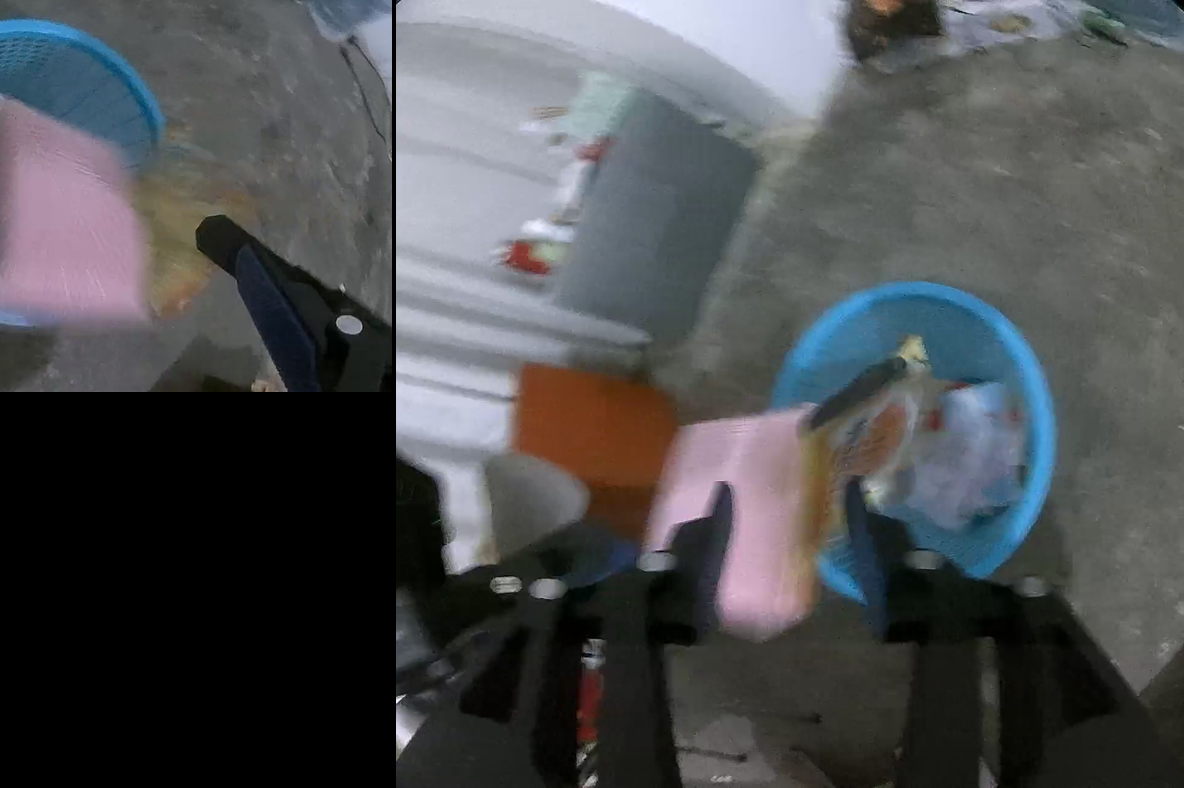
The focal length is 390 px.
> Estimate the true distance between pixel (5, 64) and pixel (317, 326).
12.1 inches.
> Depth of pixel (238, 89) from the viewer?
28.7 inches.
> Give me the depth of pixel (317, 326).
3.3 inches.
> Of the two, pixel (118, 134) and pixel (5, 64), which is closest to the camera?
Pixel (5, 64).
